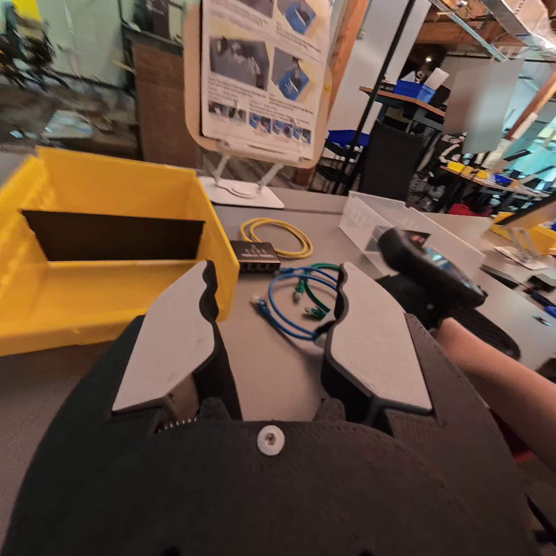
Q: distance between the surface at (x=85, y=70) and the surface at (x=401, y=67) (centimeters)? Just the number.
614.5
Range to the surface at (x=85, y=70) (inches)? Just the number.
171.2
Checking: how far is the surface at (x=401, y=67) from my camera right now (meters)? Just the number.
4.772
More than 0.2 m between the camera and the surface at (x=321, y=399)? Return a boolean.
True
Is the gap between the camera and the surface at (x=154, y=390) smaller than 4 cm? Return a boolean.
False
